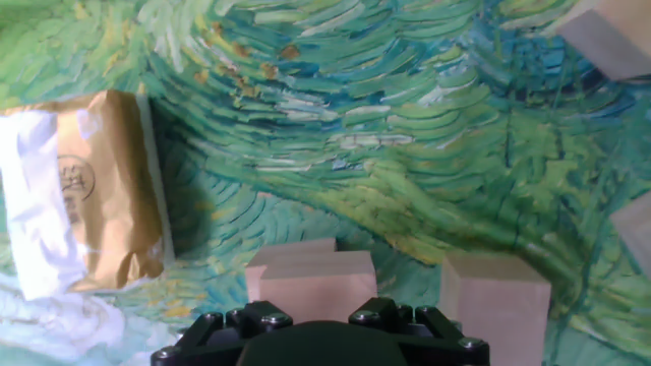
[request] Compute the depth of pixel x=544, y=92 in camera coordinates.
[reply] About 34.2 cm
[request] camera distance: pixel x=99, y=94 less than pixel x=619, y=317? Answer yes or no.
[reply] Yes
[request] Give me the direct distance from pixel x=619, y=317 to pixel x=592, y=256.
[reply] About 5.3 cm
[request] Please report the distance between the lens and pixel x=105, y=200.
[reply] About 30.8 cm
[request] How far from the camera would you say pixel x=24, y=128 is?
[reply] About 30.1 cm
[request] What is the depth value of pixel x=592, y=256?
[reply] About 35.1 cm
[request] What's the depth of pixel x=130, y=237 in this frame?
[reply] About 31.3 cm
